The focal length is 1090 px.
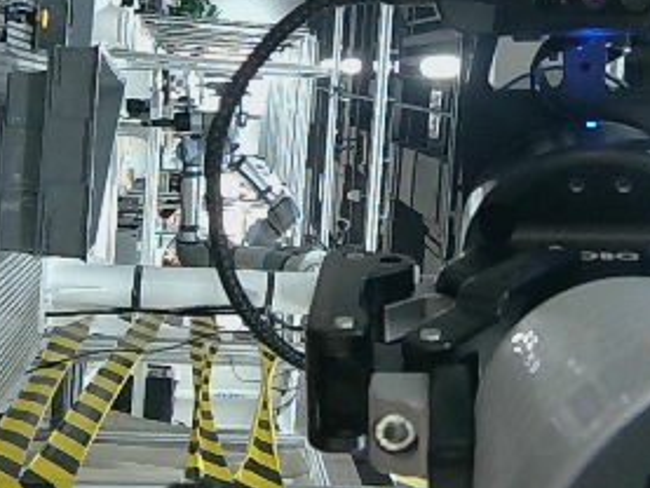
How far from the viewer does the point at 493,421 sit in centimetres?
19.2

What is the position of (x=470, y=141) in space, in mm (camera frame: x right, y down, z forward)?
(42, -30, 313)

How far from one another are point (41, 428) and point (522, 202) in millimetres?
1926

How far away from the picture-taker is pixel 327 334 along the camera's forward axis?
23.9 centimetres

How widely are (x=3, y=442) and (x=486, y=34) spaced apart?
181.2 cm

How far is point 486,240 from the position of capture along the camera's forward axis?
281 millimetres

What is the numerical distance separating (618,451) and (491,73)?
5.67 inches

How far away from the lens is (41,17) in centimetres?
218.5

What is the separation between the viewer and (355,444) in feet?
0.77

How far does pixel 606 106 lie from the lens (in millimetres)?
298

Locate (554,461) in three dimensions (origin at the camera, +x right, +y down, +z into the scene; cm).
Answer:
(2.9, 2.7, 13.8)

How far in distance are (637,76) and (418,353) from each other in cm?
11.3

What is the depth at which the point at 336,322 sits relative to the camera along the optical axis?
24.4cm

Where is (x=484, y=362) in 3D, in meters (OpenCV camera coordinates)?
(0.033, 0.025, 0.231)

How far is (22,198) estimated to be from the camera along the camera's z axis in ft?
6.50

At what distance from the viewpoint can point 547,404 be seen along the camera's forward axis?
160 millimetres

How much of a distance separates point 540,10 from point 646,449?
13.1cm
